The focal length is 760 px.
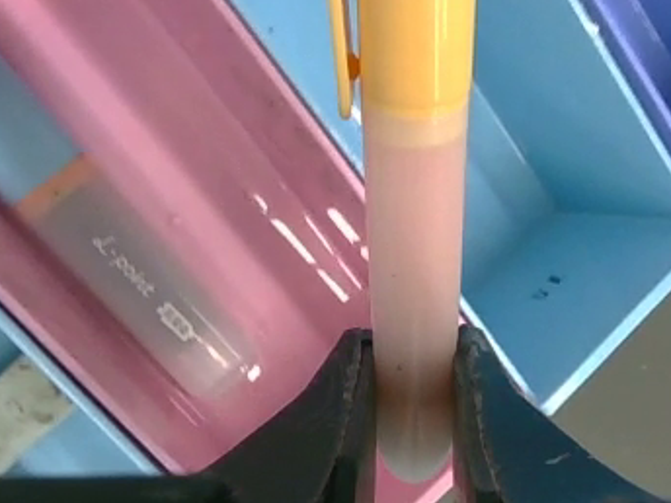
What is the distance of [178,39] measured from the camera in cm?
22.3

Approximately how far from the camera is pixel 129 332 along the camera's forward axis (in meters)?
0.22

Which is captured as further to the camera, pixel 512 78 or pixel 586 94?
pixel 512 78

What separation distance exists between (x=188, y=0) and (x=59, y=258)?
7.8 cm

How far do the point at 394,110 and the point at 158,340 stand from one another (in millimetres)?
151

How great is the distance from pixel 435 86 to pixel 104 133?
6.10 inches

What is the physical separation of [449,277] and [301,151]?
100mm

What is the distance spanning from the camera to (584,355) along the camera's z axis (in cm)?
19.5

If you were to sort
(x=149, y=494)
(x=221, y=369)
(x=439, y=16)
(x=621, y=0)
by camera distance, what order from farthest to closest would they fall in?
1. (x=621, y=0)
2. (x=221, y=369)
3. (x=439, y=16)
4. (x=149, y=494)

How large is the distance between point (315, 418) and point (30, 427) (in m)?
0.14

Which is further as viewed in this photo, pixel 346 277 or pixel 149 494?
pixel 346 277

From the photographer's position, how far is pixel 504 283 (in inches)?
9.93

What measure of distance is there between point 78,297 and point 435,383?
132 millimetres

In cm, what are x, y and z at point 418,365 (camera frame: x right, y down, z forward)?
(1.3, 1.7, 11.6)

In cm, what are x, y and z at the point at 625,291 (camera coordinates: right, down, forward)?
(8.1, 1.1, 20.5)

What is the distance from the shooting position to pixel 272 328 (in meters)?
0.24

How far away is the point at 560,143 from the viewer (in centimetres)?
24.1

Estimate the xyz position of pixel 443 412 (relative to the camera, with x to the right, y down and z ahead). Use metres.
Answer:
(0.018, 0.026, 0.124)

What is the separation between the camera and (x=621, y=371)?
11.43 inches

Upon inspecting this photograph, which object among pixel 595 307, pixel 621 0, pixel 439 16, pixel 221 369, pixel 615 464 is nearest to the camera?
pixel 439 16

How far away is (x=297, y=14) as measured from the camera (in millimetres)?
236

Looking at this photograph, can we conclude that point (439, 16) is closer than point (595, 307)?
Yes

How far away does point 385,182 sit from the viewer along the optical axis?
0.320 ft
